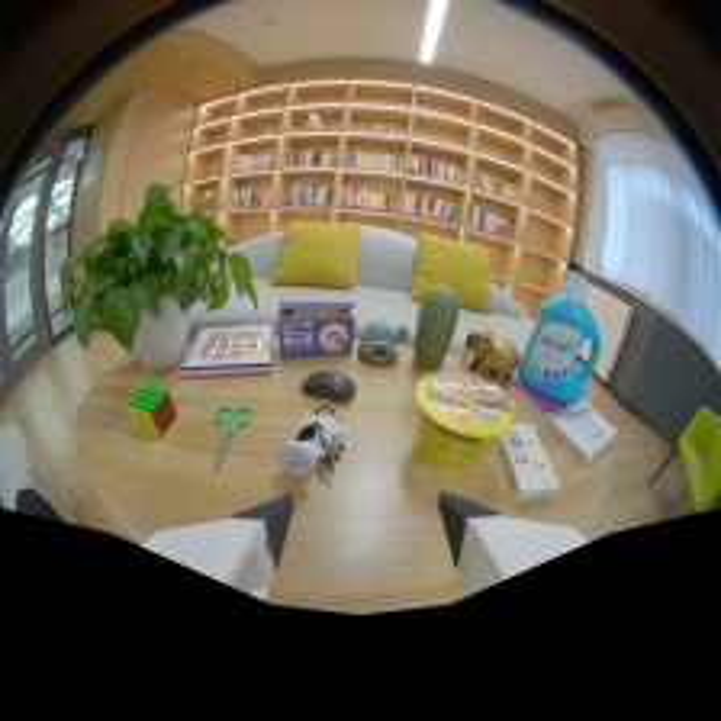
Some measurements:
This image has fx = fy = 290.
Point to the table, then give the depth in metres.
378,516, 0.294 metres
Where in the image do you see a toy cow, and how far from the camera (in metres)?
313,442, 0.322 metres
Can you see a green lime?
no
